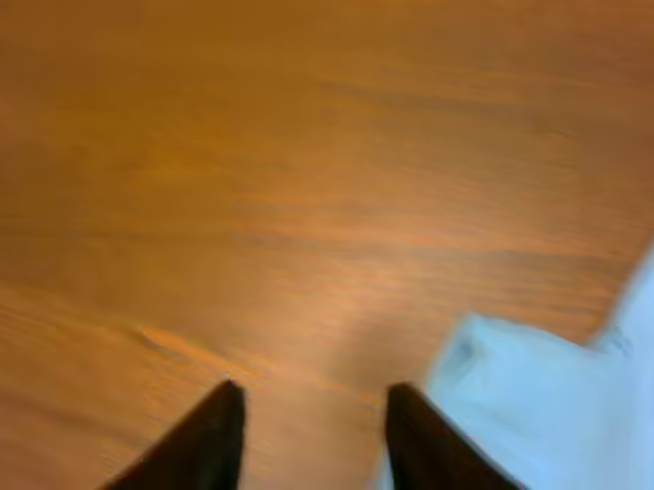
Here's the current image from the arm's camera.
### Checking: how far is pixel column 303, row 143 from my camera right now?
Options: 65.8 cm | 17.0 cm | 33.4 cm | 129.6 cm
33.4 cm

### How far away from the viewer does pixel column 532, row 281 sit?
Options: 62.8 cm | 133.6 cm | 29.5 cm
29.5 cm

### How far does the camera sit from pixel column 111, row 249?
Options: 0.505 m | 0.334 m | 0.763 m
0.334 m

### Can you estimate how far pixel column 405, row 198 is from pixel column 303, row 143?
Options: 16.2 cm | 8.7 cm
8.7 cm

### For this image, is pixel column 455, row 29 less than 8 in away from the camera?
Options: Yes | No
No

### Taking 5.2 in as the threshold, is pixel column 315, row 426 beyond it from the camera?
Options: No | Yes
Yes

